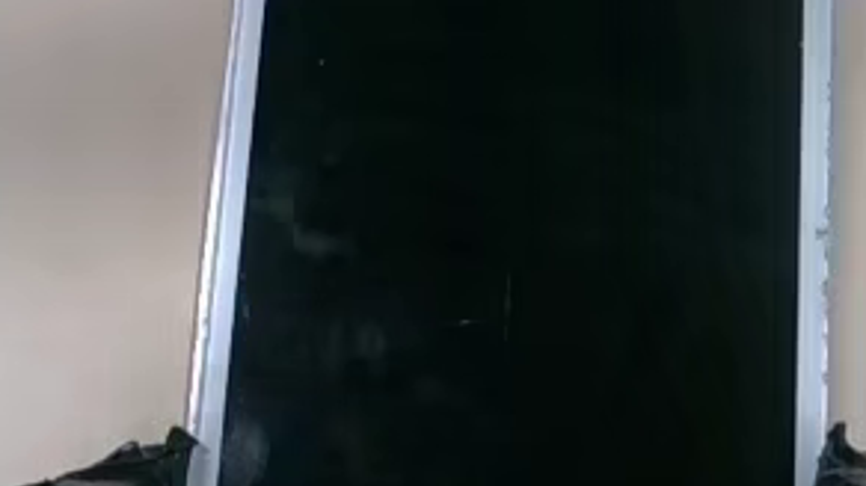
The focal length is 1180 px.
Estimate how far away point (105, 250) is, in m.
0.107
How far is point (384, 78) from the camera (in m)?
0.104
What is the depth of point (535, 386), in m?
0.101
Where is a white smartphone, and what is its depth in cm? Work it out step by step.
Position in the image: (511, 360)
Edge pixels: (216, 195), (823, 217)
Size in the image = √((823 - 216)² + (217 - 195)²) = 607 px
Actual size ≈ 5.3 cm
Depth = focal length × actual size / size in the image = 1180 × 5.3 / 607 = 10.3 cm
